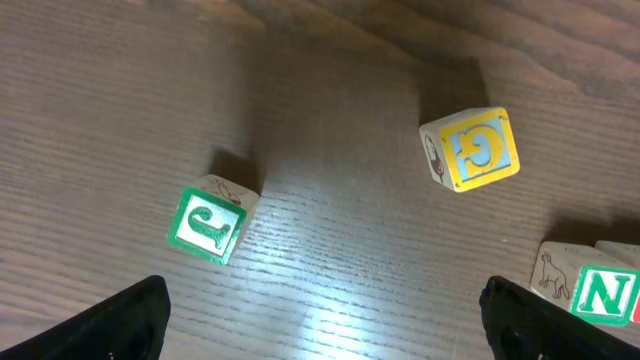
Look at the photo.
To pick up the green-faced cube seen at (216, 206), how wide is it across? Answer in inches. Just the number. 1.2
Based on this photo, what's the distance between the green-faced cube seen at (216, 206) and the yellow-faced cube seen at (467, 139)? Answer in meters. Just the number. 0.113
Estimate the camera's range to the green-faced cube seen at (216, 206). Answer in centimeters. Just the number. 14.4
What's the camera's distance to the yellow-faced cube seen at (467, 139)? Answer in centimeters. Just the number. 13.8
